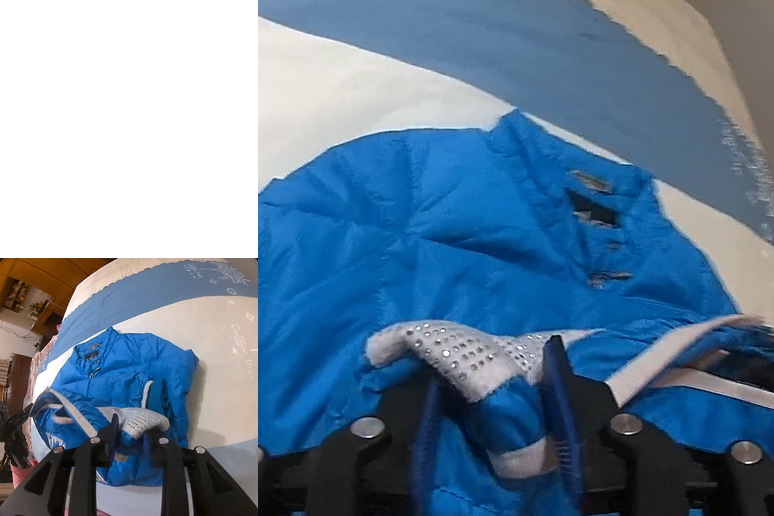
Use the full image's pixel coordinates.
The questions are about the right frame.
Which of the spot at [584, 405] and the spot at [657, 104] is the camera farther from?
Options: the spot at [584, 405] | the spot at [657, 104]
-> the spot at [657, 104]
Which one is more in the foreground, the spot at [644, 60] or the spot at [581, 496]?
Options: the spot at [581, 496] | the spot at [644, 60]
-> the spot at [581, 496]
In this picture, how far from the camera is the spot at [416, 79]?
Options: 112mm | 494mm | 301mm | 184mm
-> 301mm
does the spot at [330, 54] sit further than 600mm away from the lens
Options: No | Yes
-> No
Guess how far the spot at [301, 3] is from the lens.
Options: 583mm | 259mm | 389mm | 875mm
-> 259mm
